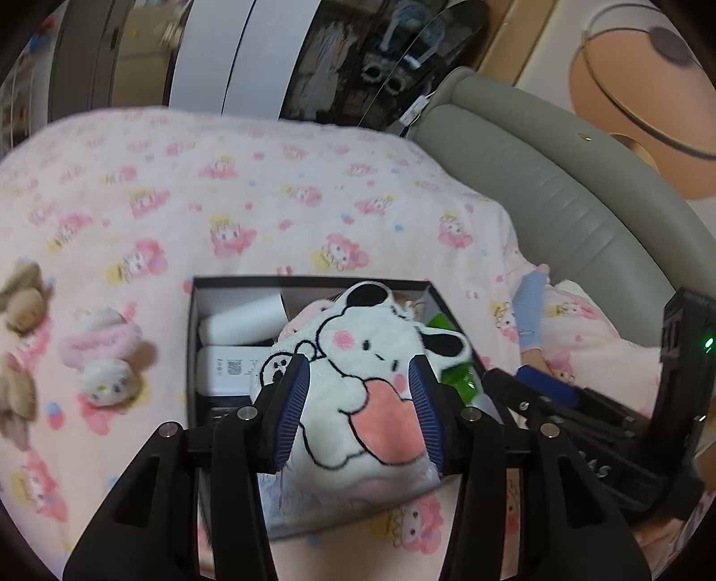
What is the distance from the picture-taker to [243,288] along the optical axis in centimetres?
26.9

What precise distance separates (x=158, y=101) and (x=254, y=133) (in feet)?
4.43

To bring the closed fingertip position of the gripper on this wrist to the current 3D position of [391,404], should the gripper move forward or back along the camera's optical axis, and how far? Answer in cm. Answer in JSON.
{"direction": "forward", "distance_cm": 8.0}

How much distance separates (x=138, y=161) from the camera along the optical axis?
0.45 m

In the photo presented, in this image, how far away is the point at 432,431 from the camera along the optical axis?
0.261ft

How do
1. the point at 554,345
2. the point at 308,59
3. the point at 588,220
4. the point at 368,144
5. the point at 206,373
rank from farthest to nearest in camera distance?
the point at 308,59, the point at 368,144, the point at 588,220, the point at 554,345, the point at 206,373

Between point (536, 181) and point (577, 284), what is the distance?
0.35 meters

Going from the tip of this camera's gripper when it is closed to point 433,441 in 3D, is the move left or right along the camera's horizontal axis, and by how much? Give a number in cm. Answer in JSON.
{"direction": "right", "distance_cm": 2.5}

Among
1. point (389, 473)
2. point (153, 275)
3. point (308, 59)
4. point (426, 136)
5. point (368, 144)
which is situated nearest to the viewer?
point (389, 473)

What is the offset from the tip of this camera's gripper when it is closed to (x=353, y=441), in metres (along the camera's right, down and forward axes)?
(-0.002, 0.078, 0.055)

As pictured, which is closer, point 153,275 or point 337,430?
point 337,430

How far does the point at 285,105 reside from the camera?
1478 mm

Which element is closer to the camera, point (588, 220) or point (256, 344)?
point (256, 344)

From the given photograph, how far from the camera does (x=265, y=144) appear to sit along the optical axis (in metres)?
0.62

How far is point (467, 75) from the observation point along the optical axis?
92.7 cm

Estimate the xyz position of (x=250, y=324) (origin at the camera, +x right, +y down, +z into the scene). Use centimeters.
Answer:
(-10.7, 3.3, 26.5)

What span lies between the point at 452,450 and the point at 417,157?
95.5cm

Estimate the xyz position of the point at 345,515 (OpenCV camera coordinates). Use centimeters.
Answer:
(-0.9, 18.5, 17.2)

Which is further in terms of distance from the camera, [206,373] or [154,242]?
[154,242]

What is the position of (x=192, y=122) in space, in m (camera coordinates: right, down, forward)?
(-0.546, -0.564, 0.671)

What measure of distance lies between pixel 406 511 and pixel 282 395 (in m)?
0.27

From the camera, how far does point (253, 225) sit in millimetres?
446

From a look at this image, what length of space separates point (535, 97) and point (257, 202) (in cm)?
105.5

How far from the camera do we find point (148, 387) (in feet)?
0.72

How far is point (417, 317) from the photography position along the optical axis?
0.33 meters

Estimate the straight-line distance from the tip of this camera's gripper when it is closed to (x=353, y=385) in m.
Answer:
0.09

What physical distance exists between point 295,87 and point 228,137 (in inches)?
48.21
